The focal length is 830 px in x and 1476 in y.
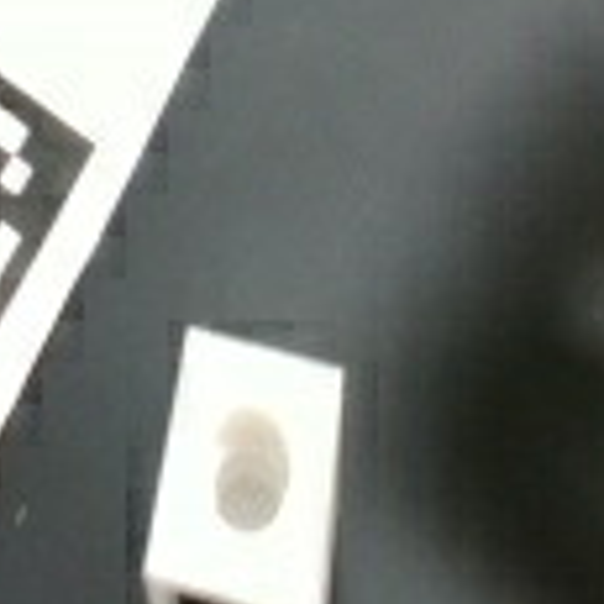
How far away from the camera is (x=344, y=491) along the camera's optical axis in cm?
18.1

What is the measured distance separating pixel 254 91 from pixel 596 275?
0.295ft

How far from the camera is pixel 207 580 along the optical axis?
140 mm

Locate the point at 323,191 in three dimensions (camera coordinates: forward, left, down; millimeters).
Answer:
(210, -5, -16)

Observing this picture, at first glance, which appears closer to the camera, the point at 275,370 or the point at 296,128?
the point at 275,370

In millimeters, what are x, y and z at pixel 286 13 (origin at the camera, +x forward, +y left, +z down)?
(234, 4, -46)

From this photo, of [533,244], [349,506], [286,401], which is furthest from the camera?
[533,244]

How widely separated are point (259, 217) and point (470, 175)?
54mm

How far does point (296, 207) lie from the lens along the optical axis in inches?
8.22

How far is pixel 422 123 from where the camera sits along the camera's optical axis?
219 millimetres

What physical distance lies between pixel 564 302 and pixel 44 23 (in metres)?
0.146

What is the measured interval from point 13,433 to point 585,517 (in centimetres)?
12.5

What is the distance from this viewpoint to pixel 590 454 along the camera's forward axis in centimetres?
18.4

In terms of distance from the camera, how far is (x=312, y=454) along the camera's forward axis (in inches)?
5.88

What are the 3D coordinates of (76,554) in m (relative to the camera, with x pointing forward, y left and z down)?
(0.175, 0.048, 0.030)

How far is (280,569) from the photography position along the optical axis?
141 millimetres

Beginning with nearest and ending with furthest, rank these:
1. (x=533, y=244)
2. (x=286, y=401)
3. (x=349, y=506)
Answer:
(x=286, y=401) → (x=349, y=506) → (x=533, y=244)

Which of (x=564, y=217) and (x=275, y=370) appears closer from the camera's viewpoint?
(x=275, y=370)

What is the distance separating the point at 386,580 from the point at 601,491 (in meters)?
0.048

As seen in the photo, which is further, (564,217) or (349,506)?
(564,217)

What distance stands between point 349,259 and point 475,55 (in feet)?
0.176

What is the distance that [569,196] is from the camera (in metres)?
0.210

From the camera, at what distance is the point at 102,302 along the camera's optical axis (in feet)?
0.650
